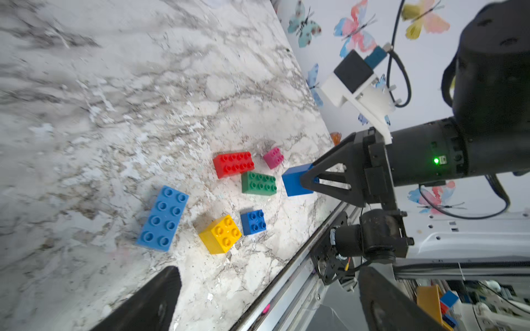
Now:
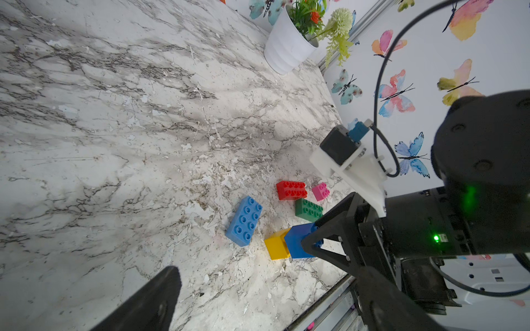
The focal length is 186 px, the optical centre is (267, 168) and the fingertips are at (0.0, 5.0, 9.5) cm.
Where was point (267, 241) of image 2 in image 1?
[203, 234]
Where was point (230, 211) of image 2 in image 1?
[140, 211]
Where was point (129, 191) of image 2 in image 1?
out of view
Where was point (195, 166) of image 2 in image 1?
[66, 157]
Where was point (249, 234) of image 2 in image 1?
[168, 237]
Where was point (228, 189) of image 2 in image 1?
[134, 180]
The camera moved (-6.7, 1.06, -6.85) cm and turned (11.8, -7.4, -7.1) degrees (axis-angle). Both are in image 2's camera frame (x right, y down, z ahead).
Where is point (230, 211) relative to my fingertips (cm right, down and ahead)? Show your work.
In image 1: (140, 211)
Lens distortion: small
Corrected for the turn = (140, 211) rotated by (-11.8, 7.4, 7.1) degrees = (160, 234)
Shift in x = 160 − 230 = -70 px
Pixels from centre = 160 − 267 = -107 px
Depth = (focal length × move right − pixels from centre × move ahead) / shift = (186 × (-6.7) − (-107) × (-6.85)) / (-70) = (-1246.2 − 732.95) / (-70) = -1979.15 / (-70) = 28.3 cm
Right of the camera ≈ -5.6 cm
Down from the camera ≈ 6.1 cm
From the fingertips = (right, down, depth) − fingertips = (-5.6, 6.1, 28.3) − (0.0, 5.0, 9.5) = (-5.6, 1.1, 18.8) cm
Would closing now pinch that exact spot? no
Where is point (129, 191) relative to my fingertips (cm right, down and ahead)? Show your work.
In image 1: out of view, so can't triangulate
Estimated depth ≈ 21.4 cm
Right of the camera = (x − centre x) × depth / focal length = (129 − 267) × 21.4 / 186 = -15.9 cm
Down from the camera = (y − centre y) × depth / focal length = (191 − 168) × 21.4 / 186 = 2.6 cm
From the fingertips = (right, down, depth) − fingertips = (-15.9, 2.6, 21.4) − (0.0, 5.0, 9.5) = (-15.9, -2.4, 11.9) cm
Would closing now pinch that exact spot? no
